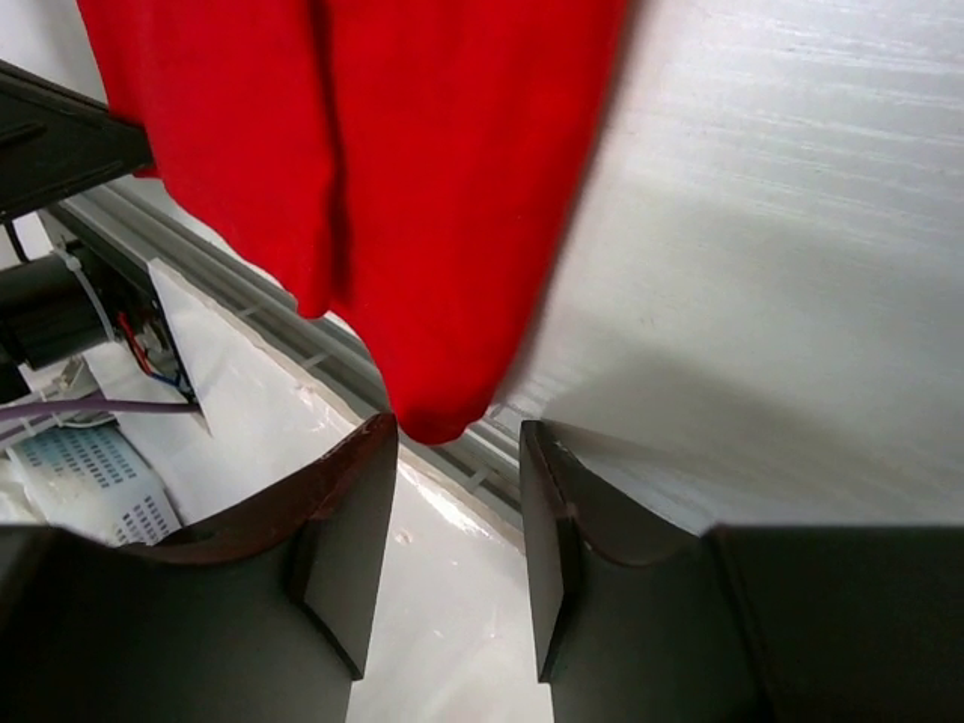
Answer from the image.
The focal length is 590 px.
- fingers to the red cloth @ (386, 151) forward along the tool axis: 3.7cm.
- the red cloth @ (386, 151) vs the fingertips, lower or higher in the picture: Higher.
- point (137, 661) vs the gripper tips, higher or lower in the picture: Lower.
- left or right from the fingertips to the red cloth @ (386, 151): Left.
